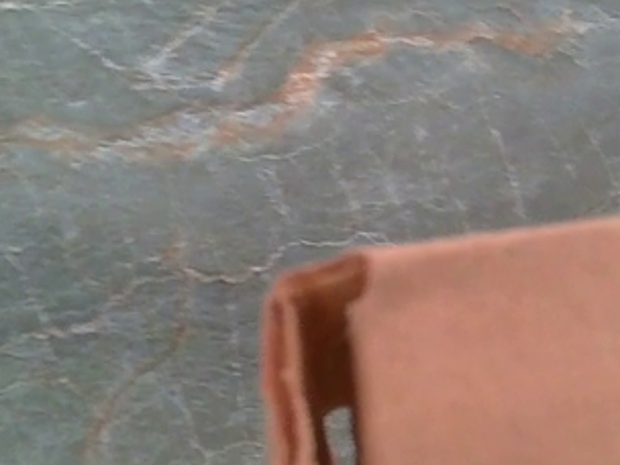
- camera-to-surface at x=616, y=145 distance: 19.8 cm
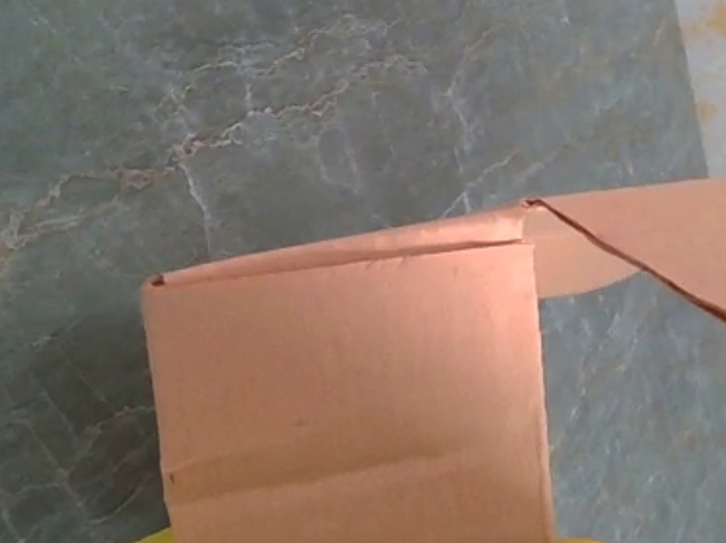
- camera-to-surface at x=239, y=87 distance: 23.0 cm
